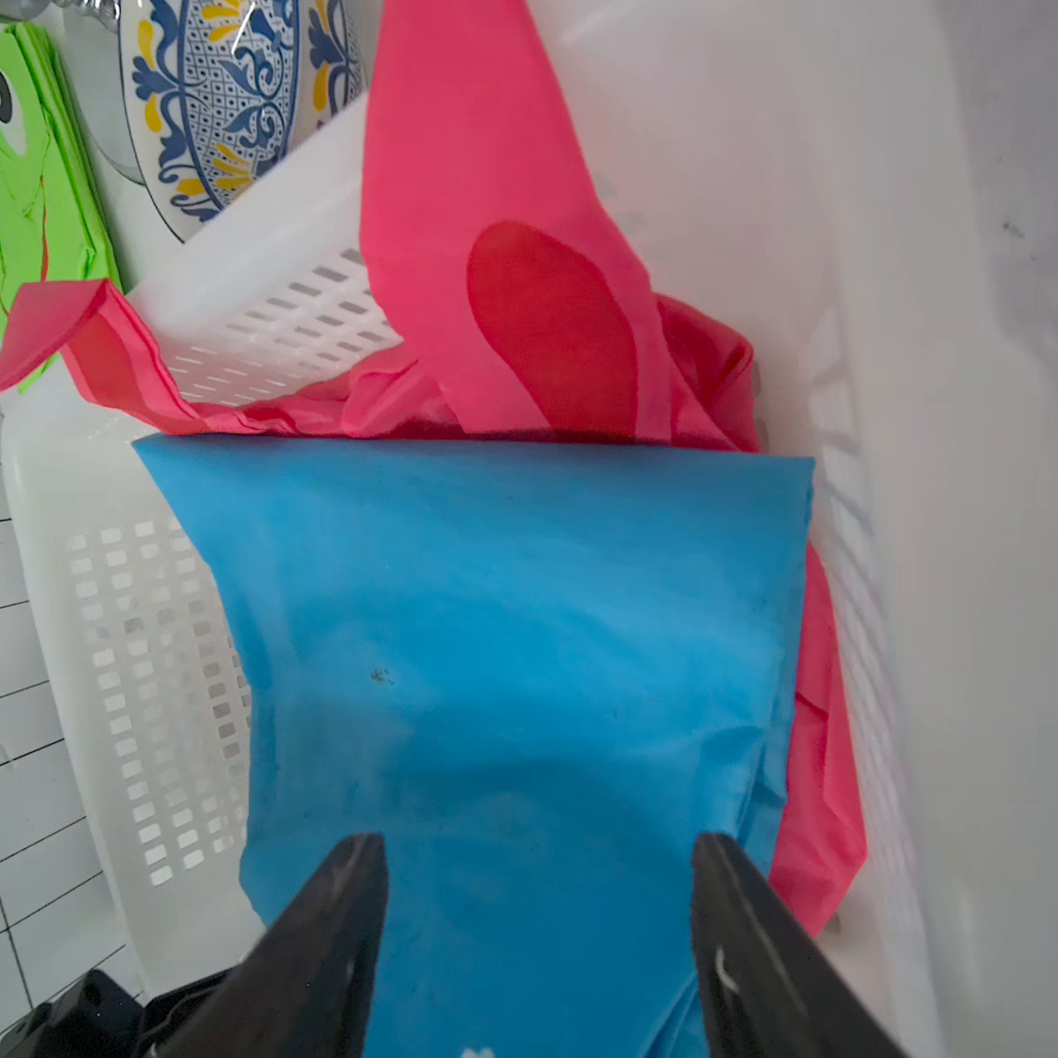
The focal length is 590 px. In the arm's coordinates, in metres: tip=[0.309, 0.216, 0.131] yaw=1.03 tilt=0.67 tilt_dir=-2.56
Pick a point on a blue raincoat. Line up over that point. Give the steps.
Blue raincoat: at (500, 643)
Going straight down, the gripper lands at: (686, 714)
Error right in the picture ≈ -0.047 m
Error up in the picture ≈ 0.010 m
Picture right, in the arm's axes = (cos(yaw), sin(yaw)) = (cos(1.03), sin(1.03)) = (0.515, 0.857)
Picture up, in the arm's axes = (-sin(yaw), cos(yaw)) = (-0.857, 0.515)
Move = error right × picture right + error up × picture up = -0.047 × (0.515, 0.857) + 0.010 × (-0.857, 0.515) = (-0.033, -0.035) m
New position = tip + move = (0.309, 0.216) + (-0.033, -0.035) = (0.276, 0.181) m
Distance to move = √((-0.033)² + (-0.035)²) = 0.048 m
Already lined up (within 0.02 m)? 0.048 ≥ 0.02, so no
